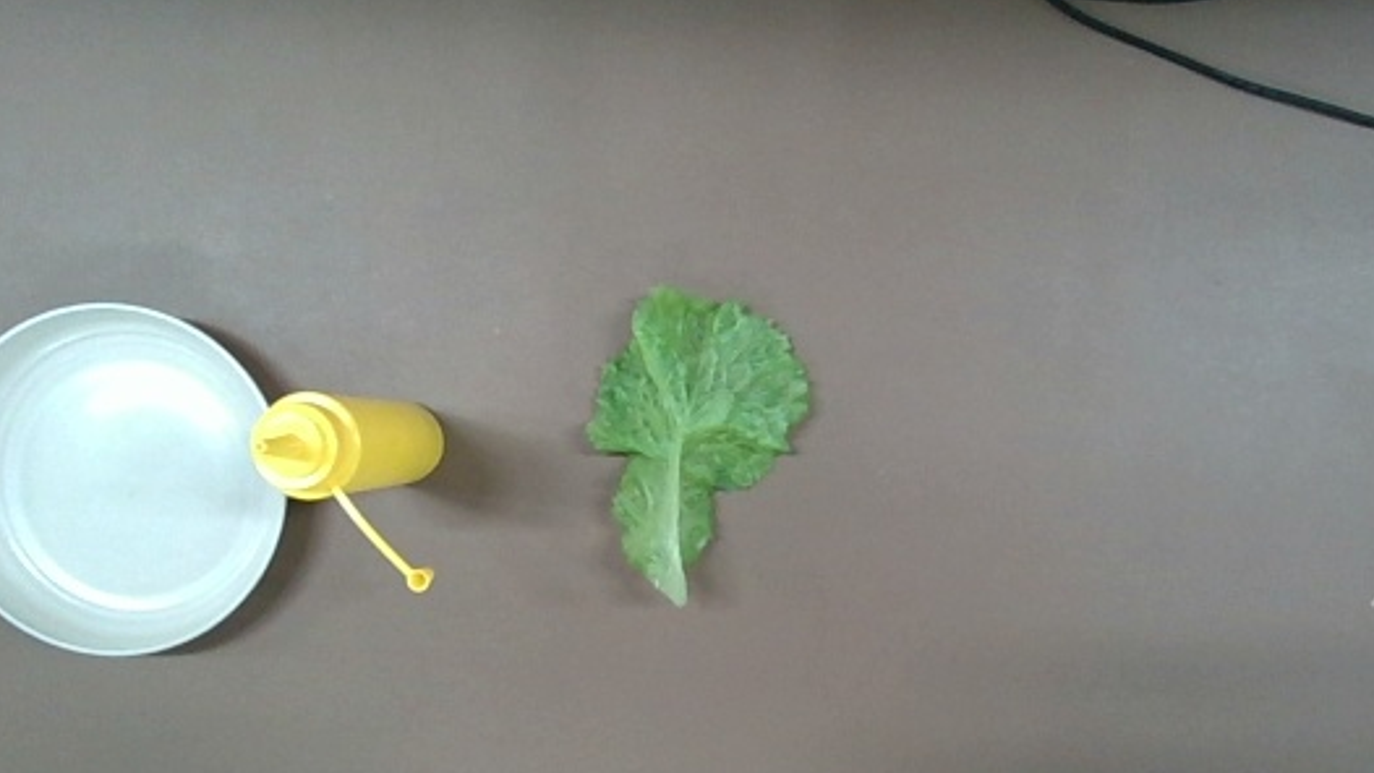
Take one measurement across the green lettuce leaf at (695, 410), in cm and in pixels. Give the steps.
True span ≈ 15.4 cm
Opposite edges: (623, 550), (749, 309)
Apparent span = sqrt((749 - 623)^2 + (550 - 309)^2) = 272 px
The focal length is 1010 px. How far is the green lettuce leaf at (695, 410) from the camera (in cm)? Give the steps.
Distance = focal length * true span / apparent span = 1010 * 15.4 / 272 = 57.2 cm
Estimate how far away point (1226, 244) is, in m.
0.579
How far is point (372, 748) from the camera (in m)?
0.596
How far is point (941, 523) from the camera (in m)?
0.589
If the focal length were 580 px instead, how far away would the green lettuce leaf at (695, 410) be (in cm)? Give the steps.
Distance = focal length * true span / apparent span = 580 * 15.4 / 272 = 32.8 cm
